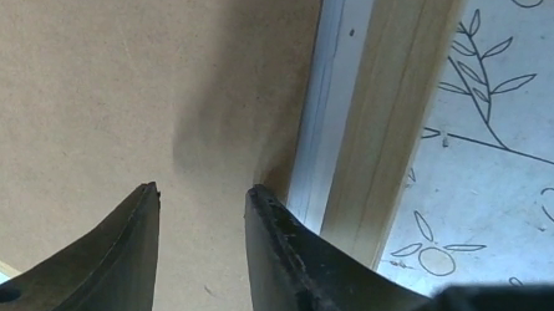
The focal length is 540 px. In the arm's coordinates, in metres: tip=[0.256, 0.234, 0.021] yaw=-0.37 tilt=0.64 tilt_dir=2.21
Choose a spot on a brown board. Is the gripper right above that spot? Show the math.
Brown board: pixel (3, 4)
Going straight down, the gripper lands at: (218, 177)
Offset right in the picture ~ -0.077 m
Offset up in the picture ~ 0.040 m
Picture right, in the arm's axes = (cos(yaw), sin(yaw)) = (cos(-0.37), sin(-0.37)) = (0.932, -0.362)
Picture up, in the arm's axes = (-sin(yaw), cos(yaw)) = (0.362, 0.932)
Move = offset right * picture right + offset up * picture up = -0.077 * (0.932, -0.362) + 0.040 * (0.362, 0.932) = (-0.057, 0.065) m
Target = tip + move = (0.256, 0.234) + (-0.057, 0.065) = (0.199, 0.299) m
Distance to move = sqrt((-0.057)**2 + 0.065**2) = 0.086 m
Lined up (within 0.02 m)? 0.086 >= 0.02, so no
